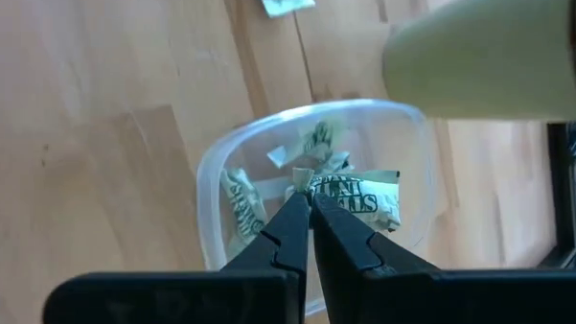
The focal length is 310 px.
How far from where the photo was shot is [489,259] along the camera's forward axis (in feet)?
1.10

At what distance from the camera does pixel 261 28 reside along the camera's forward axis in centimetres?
18.0

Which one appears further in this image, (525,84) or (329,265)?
(525,84)

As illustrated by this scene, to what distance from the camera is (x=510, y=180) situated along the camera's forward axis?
1.160 feet

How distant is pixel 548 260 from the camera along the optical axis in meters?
0.41

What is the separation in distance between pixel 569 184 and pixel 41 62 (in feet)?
1.81

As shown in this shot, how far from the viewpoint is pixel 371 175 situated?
0.401 feet

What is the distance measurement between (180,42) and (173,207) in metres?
0.08

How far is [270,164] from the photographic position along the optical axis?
7.33 inches

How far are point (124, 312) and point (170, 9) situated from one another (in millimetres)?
156

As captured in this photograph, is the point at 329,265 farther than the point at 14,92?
No

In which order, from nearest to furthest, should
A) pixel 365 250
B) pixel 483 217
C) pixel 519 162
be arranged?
pixel 365 250 → pixel 483 217 → pixel 519 162

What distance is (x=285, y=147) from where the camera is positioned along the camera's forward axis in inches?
7.35

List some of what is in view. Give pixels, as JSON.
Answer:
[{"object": "bigger tub", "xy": [220, 178]}]

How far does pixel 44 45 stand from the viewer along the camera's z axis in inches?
5.05

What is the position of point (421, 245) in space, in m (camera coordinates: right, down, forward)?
(0.115, 0.072, 0.271)

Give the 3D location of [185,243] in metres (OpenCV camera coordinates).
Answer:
(-0.054, 0.042, 0.164)

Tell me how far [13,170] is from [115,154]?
0.122 feet
